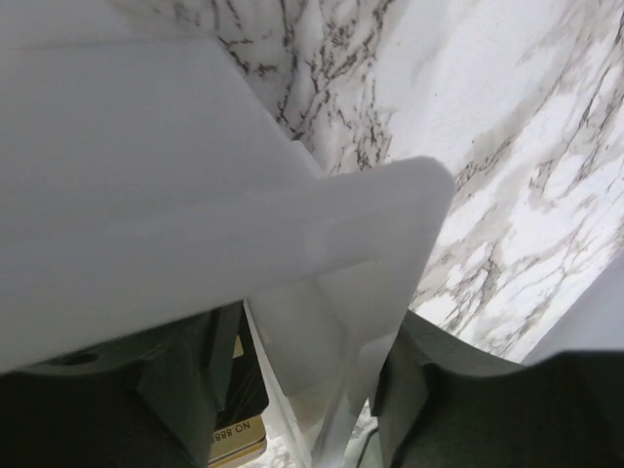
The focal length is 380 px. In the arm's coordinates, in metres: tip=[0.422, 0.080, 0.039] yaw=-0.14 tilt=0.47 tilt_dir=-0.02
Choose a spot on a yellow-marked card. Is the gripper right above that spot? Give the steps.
Yellow-marked card: at (234, 429)
Where the gripper would land: (276, 250)
Gap right in the picture ≈ -0.040 m
Gap up in the picture ≈ -0.021 m
Picture right, in the arm's axes = (cos(yaw), sin(yaw)) = (cos(-0.14), sin(-0.14)) = (0.990, -0.140)
Picture up, in the arm's axes = (-sin(yaw), cos(yaw)) = (0.140, 0.990)
Move = gap right × picture right + gap up × picture up = -0.040 × (0.990, -0.140) + (-0.021) × (0.140, 0.990) = (-0.043, -0.015) m
New position = tip + move = (0.422, 0.080) + (-0.043, -0.015) = (0.379, 0.065) m
Length of the move = √((-0.043)² + (-0.015)²) = 0.046 m
Lined up (within 0.02 m)? 0.046 ≥ 0.02, so no
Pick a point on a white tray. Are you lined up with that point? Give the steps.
White tray: at (145, 176)
Where the gripper would land: (276, 250)
Gap right in the picture ≈ -0.035 m
Gap up in the picture ≈ 0.086 m
Picture right, in the arm's axes = (cos(yaw), sin(yaw)) = (cos(-0.14), sin(-0.14)) = (0.990, -0.140)
Picture up, in the arm's axes = (-sin(yaw), cos(yaw)) = (0.140, 0.990)
Move = gap right × picture right + gap up × picture up = -0.035 × (0.990, -0.140) + 0.086 × (0.140, 0.990) = (-0.023, 0.090) m
New position = tip + move = (0.422, 0.080) + (-0.023, 0.090) = (0.399, 0.170) m
Length of the move = √((-0.023)² + 0.090²) = 0.093 m
Lined up (within 0.02 m)? 0.093 ≥ 0.02, so no
